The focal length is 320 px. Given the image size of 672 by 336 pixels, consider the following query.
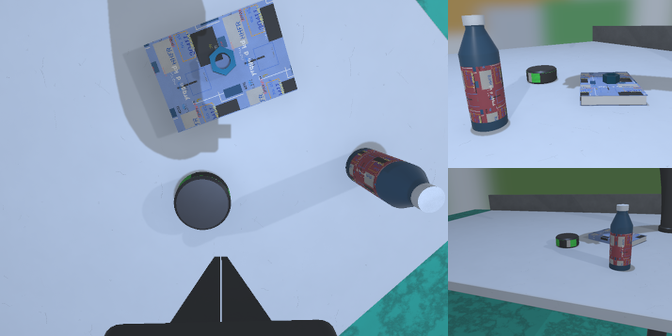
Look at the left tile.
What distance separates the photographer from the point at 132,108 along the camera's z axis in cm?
48.0

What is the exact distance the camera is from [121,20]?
0.45 metres

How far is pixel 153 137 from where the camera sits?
490mm

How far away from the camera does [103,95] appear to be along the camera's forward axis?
47.5 cm

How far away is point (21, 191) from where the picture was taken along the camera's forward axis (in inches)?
19.86

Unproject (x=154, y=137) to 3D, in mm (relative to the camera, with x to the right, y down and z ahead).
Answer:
(-103, -44, 490)

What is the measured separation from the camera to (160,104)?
0.48m

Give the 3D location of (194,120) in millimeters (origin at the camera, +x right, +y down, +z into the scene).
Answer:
(-42, -66, 466)

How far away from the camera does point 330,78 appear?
1.562ft

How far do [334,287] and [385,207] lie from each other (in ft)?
0.54

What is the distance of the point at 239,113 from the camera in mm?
485

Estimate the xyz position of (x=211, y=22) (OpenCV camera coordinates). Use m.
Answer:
(-0.016, -0.191, 0.438)

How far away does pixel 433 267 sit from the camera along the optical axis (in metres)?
1.29
